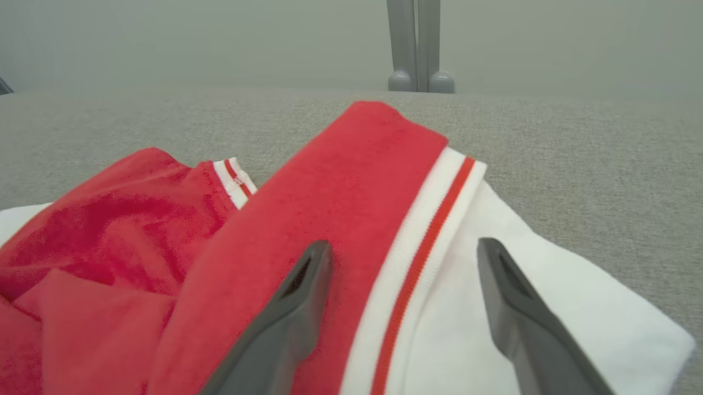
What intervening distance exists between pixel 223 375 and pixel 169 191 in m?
0.167

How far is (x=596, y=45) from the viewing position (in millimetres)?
471

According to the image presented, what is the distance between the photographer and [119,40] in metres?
0.739

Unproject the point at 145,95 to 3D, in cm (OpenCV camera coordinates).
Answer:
(-19.7, -9.8, 37.3)

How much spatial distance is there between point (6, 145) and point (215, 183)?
0.252 meters

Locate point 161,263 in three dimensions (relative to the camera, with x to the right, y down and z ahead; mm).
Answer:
(-90, 32, 179)

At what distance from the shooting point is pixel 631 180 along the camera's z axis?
0.196 metres

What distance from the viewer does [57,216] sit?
0.188 meters

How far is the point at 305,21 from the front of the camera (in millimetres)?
590

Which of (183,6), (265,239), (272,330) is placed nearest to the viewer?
(272,330)

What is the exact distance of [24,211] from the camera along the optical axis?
22.4cm

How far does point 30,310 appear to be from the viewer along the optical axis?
150 mm

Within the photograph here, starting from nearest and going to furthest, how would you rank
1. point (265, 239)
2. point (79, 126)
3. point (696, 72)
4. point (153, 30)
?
point (265, 239), point (79, 126), point (696, 72), point (153, 30)

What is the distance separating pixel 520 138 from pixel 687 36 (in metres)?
0.400

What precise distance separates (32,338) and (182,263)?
0.059 m

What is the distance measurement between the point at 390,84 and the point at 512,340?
1.900 ft

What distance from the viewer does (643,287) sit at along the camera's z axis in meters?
0.148

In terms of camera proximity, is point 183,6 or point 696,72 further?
point 183,6

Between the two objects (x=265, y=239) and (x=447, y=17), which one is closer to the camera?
(x=265, y=239)

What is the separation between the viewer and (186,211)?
20.7 centimetres

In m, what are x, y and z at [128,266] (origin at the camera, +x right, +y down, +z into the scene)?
(-0.106, 0.033, 0.181)

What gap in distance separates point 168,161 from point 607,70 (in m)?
0.557

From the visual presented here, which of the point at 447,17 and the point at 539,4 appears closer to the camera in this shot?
the point at 539,4
